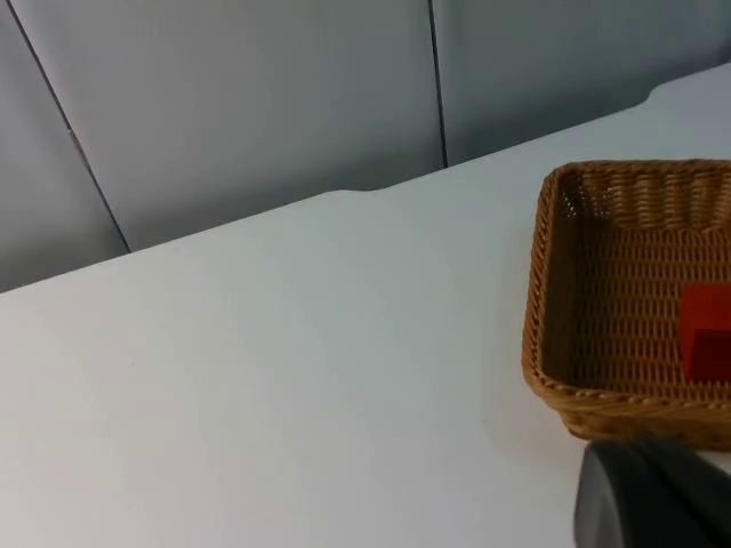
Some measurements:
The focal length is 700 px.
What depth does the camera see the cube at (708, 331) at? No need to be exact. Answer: Roughly 50 centimetres.
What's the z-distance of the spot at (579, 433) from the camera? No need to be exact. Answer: About 50 centimetres.
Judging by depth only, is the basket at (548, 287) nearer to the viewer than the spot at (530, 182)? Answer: yep
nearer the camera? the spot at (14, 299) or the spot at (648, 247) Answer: The spot at (648, 247) is the nearer one.
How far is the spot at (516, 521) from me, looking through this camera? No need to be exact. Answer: It's 46 centimetres away.
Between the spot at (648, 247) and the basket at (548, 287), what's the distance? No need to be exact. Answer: It comes to 16 centimetres.
